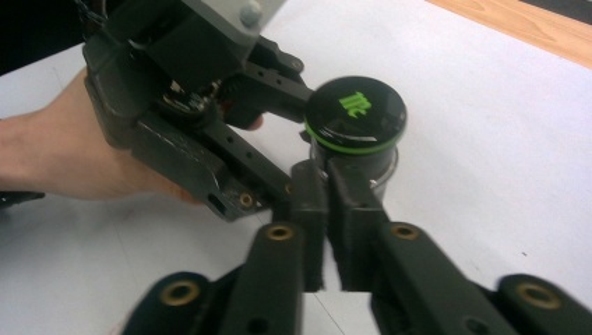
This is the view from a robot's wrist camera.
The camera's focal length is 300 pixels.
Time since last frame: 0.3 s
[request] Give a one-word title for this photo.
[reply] Gripping
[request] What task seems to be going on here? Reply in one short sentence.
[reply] A hand-held gripper seems to be gripping or reaching for a container with a black top.
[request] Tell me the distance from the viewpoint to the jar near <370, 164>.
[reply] roughly 4 inches
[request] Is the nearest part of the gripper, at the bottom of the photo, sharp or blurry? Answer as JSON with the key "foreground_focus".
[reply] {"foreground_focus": "blurry"}
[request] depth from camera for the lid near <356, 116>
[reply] roughly 5 inches
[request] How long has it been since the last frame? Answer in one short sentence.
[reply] It has been 0.3 seconds since the last frame.
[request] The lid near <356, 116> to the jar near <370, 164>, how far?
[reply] roughly 1 inch
